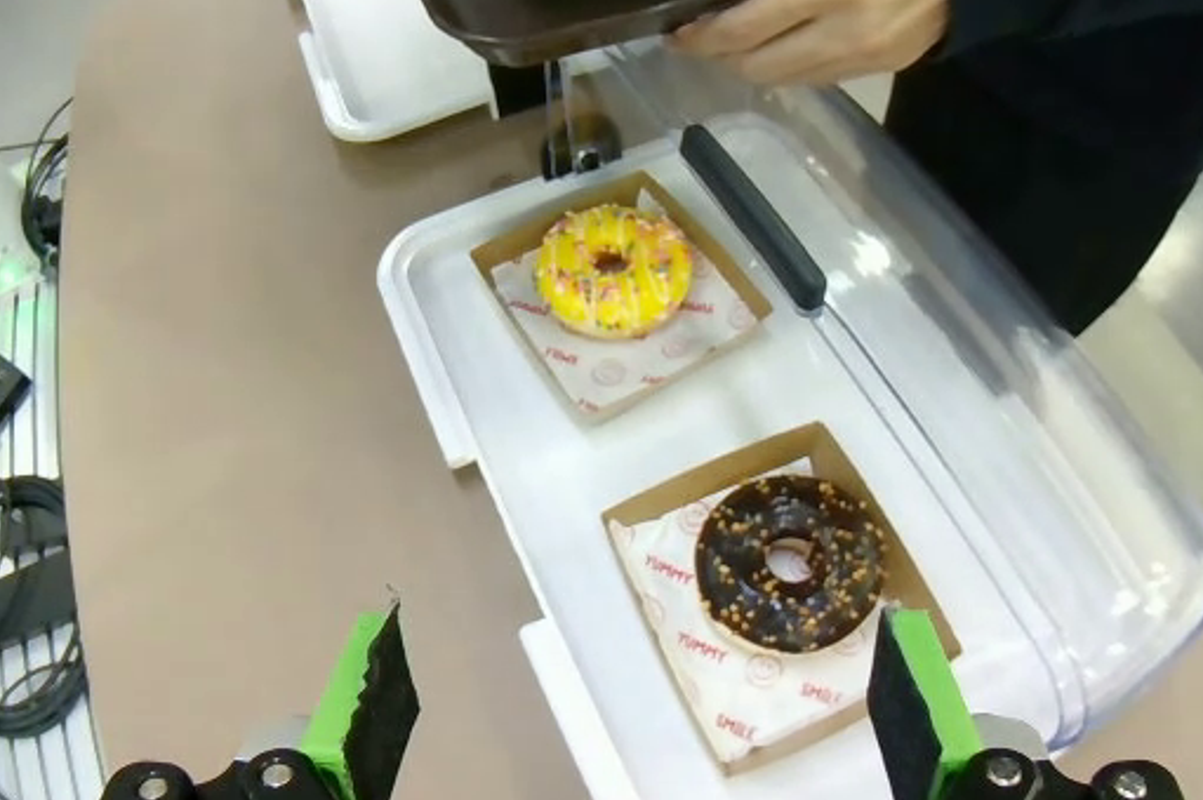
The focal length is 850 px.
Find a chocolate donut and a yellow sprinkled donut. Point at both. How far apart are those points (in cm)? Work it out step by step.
Chocolate donut: at (796, 511), depth ≈ 41.2 cm
Yellow sprinkled donut: at (613, 264), depth ≈ 50.7 cm
Offset across the image ≈ 16.4 cm
Depth offset = 50.7 − 41.2 = 9.5 cm
Distance = √(offset across the image² + depth offset²) = √(16.4² + 9.5²) = 19.0 cm
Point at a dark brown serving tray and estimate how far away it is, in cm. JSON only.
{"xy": [523, 1], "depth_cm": 33.0}
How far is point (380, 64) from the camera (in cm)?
66.9
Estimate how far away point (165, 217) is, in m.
0.60
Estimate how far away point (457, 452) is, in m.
0.45
